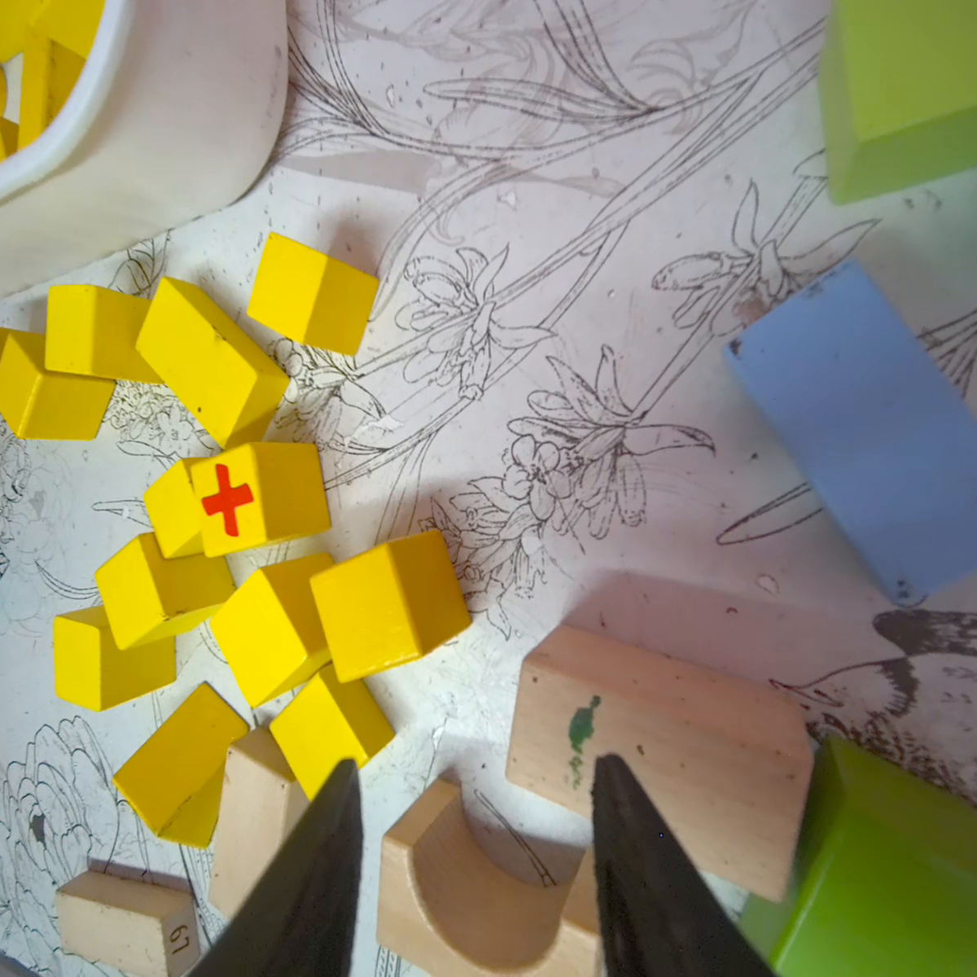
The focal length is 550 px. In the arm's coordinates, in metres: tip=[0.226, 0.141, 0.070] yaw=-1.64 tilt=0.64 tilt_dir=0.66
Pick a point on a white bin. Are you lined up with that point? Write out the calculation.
White bin: at (155, 147)
Where the gripper would land if lowered vertically: (547, 715)
Offset right in the picture ≈ -0.115 m
Offset up in the picture ≈ 0.140 m
Picture right, in the arm's axes = (cos(yaw), sin(yaw)) = (cos(-1.64), sin(-1.64)) = (-0.069, -0.998)
Picture up, in the arm's axes = (-sin(yaw), cos(yaw)) = (0.998, -0.069)
Move = offset right · picture right + offset up · picture up = -0.115 · (-0.069, -0.998) + 0.140 · (0.998, -0.069) = (0.148, 0.105) m
New position = tip + move = (0.226, 0.141) + (0.148, 0.105) = (0.374, 0.246) m
Length of the move = √(0.148² + 0.105²) = 0.181 m
Lined up (within 0.02 m)? 0.181 ≥ 0.02, so no
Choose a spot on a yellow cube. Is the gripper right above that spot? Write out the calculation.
Yellow cube: at (388, 598)
Where the gripper would land if lowered vertically: (547, 715)
Offset right in the picture ≈ -0.043 m
Offset up in the picture ≈ 0.021 m
Picture right, in the arm's axes = (cos(yaw), sin(yaw)) = (cos(-1.64), sin(-1.64)) = (-0.069, -0.998)
Picture up, in the arm's axes = (-sin(yaw), cos(yaw)) = (0.998, -0.069)
Move = offset right · picture right + offset up · picture up = -0.043 · (-0.069, -0.998) + 0.021 · (0.998, -0.069) = (0.024, 0.041) m
New position = tip + move = (0.226, 0.141) + (0.024, 0.041) = (0.250, 0.182) m
Length of the move = √(0.024² + 0.041²) = 0.048 m
Lined up (within 0.02 m)? 0.048 ≥ 0.02, so no
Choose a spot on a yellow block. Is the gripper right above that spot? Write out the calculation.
Yellow block: at (215, 368)
Where the gripper would land if lowered vertically: (547, 715)
Offset right in the picture ≈ -0.124 m
Offset up in the picture ≈ 0.086 m
Picture right, in the arm's axes = (cos(yaw), sin(yaw)) = (cos(-1.64), sin(-1.64)) = (-0.069, -0.998)
Picture up, in the arm's axes = (-sin(yaw), cos(yaw)) = (0.998, -0.069)
Move = offset right · picture right + offset up · picture up = -0.124 · (-0.069, -0.998) + 0.086 · (0.998, -0.069) = (0.094, 0.118) m
New position = tip + move = (0.226, 0.141) + (0.094, 0.118) = (0.320, 0.259) m
Length of the move = √(0.094² + 0.118²) = 0.151 m
Lined up (within 0.02 m)? 0.151 ≥ 0.02, so no
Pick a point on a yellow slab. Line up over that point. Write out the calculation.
Yellow slab: at (106, 676)
Where the gripper would land if lowered vertically: (547, 715)
Offset right in the picture ≈ -0.171 m
Offset up in the picture ≈ -0.019 m (measured parallel to the ground, though from here the point appears above the landing spot)
Picture right, in the arm's axes = (cos(yaw), sin(yaw)) = (cos(-1.64), sin(-1.64)) = (-0.069, -0.998)
Picture up, in the arm's axes = (-sin(yaw), cos(yaw)) = (0.998, -0.069)
Move = offset right · picture right + offset up · picture up = -0.171 · (-0.069, -0.998) + (-0.019) · (0.998, -0.069) = (-0.007, 0.172) m
New position = tip + move = (0.226, 0.141) + (-0.007, 0.172) = (0.219, 0.313) m
Length of the move = √((-0.007)² + 0.172²) = 0.172 m
Lined up before moving (within 0.02 m)? 0.172 ≥ 0.02, so no
